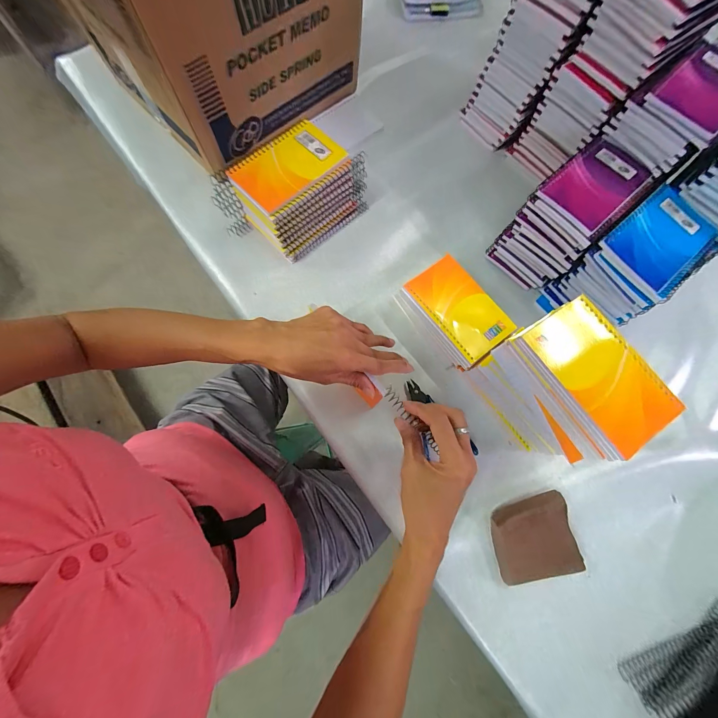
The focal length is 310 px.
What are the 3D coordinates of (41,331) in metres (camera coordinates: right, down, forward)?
(-0.301, -0.026, 0.290)

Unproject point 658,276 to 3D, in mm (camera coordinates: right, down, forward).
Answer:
(333, -92, 340)

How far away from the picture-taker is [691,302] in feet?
1.442

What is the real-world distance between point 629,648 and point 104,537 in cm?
51.9

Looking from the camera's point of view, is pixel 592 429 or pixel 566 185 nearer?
pixel 592 429

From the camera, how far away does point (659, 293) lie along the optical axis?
337 millimetres

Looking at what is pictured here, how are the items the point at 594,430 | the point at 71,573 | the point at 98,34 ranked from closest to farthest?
the point at 71,573 < the point at 594,430 < the point at 98,34

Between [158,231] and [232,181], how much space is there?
1692 mm

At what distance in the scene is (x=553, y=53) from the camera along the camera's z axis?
1.294ft

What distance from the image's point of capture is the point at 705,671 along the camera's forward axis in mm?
327

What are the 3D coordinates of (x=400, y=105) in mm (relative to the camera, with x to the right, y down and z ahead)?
(73, -448, 542)

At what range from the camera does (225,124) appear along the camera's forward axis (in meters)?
0.411

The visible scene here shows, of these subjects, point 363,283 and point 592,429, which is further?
point 363,283

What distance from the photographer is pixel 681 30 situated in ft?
1.010

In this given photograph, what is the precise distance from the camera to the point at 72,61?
554mm

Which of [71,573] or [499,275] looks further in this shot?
[499,275]

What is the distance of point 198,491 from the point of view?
363 mm

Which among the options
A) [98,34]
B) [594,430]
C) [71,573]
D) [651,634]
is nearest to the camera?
[71,573]

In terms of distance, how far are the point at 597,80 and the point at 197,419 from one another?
2.440ft

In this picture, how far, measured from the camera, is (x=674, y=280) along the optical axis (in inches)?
13.51

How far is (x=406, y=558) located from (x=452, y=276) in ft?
1.044

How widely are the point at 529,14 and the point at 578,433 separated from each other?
51.8 cm

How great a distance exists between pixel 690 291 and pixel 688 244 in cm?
13.4
